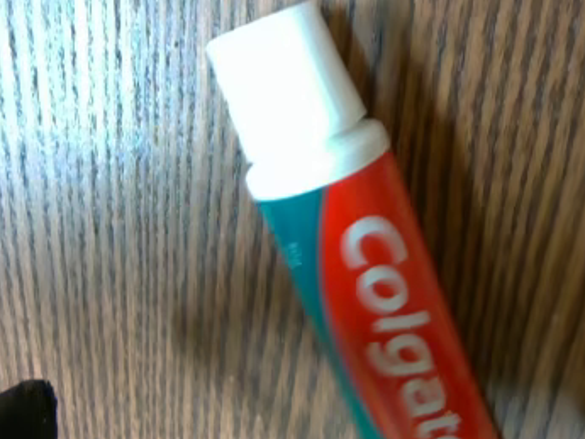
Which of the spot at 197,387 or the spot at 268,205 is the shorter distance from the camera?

The spot at 268,205

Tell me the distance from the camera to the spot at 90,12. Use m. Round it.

0.10 meters

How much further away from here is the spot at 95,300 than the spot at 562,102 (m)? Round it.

0.04 meters

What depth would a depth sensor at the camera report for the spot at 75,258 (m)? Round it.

0.11 meters

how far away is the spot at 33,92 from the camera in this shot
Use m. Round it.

0.10 meters

